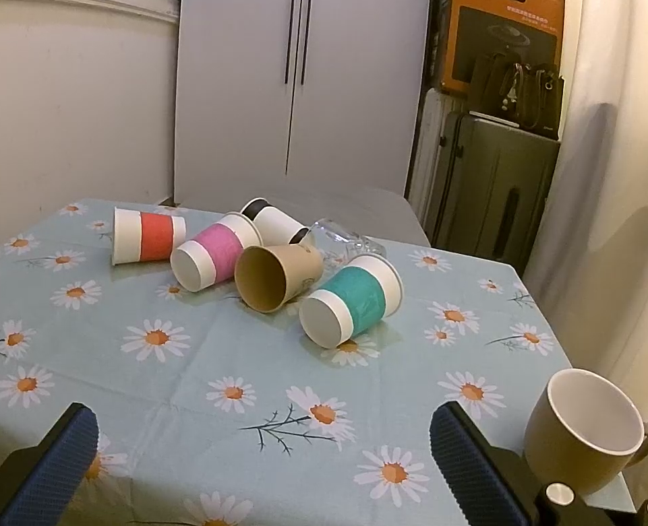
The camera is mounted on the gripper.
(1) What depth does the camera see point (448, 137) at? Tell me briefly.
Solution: Roughly 128.4 cm from the viewpoint.
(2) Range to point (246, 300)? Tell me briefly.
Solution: Point (246, 300) sits about 43.8 cm away.
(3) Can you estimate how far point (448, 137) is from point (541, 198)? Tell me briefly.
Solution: roughly 36.1 cm
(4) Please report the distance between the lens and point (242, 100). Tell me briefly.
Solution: I'd say 159.0 cm.
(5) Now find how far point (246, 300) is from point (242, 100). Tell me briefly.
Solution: 137.6 cm or so.
